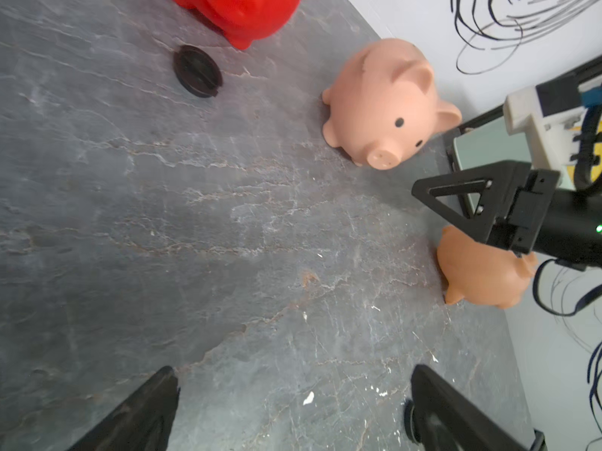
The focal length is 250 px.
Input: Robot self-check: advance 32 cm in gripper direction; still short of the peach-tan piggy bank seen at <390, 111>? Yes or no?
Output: No.
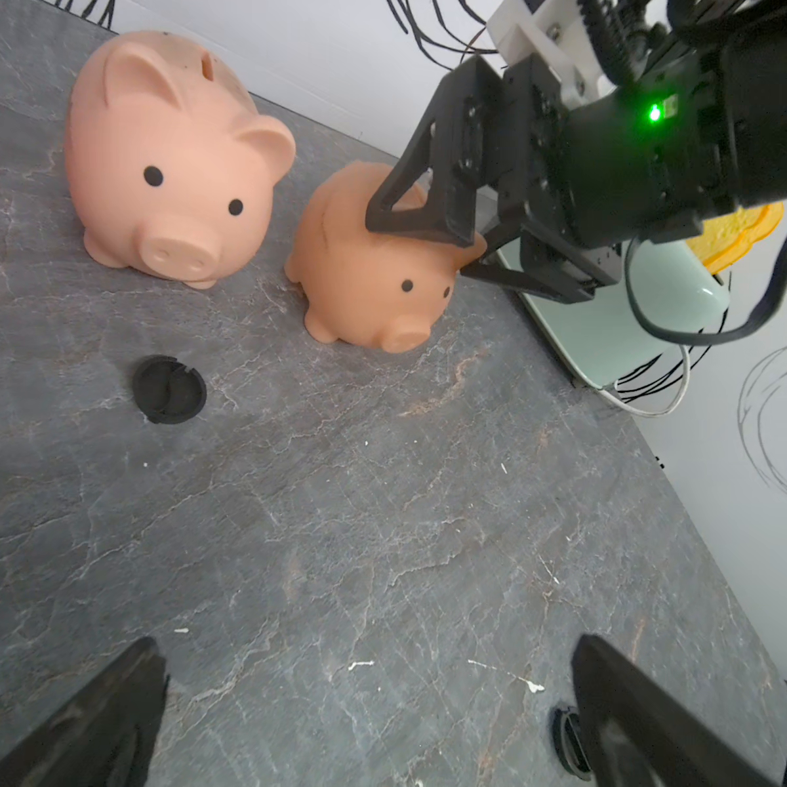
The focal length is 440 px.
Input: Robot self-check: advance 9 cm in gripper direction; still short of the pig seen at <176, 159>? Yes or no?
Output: Yes.
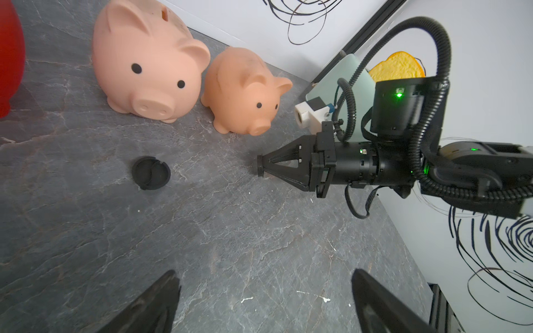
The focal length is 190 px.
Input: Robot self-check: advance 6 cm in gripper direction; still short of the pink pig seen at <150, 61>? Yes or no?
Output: Yes.
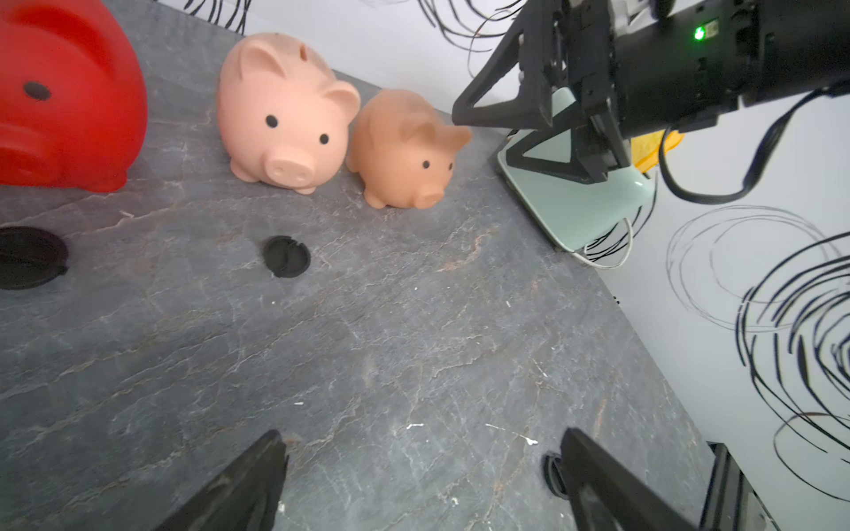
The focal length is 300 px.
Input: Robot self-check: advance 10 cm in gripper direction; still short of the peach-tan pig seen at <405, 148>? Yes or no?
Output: Yes.
